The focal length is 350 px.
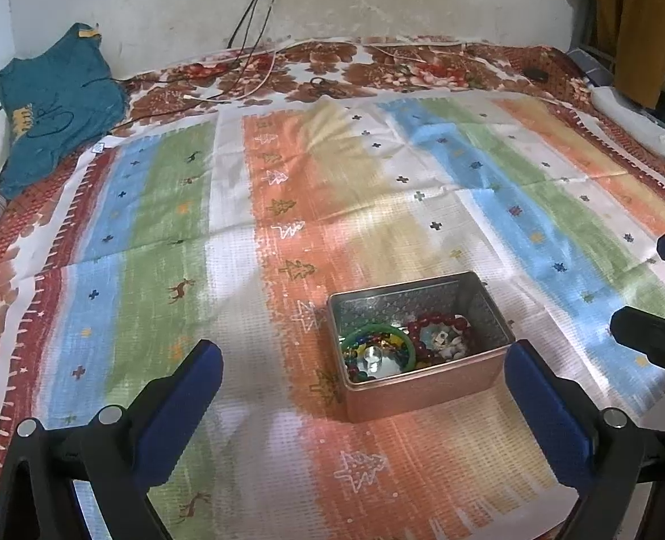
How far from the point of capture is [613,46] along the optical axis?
0.766 meters

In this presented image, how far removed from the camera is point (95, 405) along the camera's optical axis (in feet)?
0.889

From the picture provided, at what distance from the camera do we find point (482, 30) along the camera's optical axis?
965mm

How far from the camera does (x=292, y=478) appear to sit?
238 millimetres

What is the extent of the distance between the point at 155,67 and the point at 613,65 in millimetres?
1640

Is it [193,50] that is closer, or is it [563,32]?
[193,50]

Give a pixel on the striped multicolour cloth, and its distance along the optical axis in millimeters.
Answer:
(414, 192), 485 millimeters

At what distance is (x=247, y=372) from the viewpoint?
0.306 meters

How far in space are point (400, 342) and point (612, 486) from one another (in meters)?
0.288

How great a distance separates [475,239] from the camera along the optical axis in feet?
1.397

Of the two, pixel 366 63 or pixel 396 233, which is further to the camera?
pixel 366 63

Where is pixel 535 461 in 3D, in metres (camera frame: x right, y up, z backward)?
(0.164, -0.165, -0.224)

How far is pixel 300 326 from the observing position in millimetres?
347

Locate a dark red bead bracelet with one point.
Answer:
(439, 331)

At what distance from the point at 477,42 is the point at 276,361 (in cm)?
125.8

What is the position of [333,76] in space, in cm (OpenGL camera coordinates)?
(-0.7, 52.3, -84.5)

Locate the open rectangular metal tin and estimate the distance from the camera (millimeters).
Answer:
(417, 388), 251 millimeters

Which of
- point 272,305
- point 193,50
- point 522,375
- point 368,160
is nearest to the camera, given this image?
point 522,375

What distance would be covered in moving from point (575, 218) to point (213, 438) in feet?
1.899

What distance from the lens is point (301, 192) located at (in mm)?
505
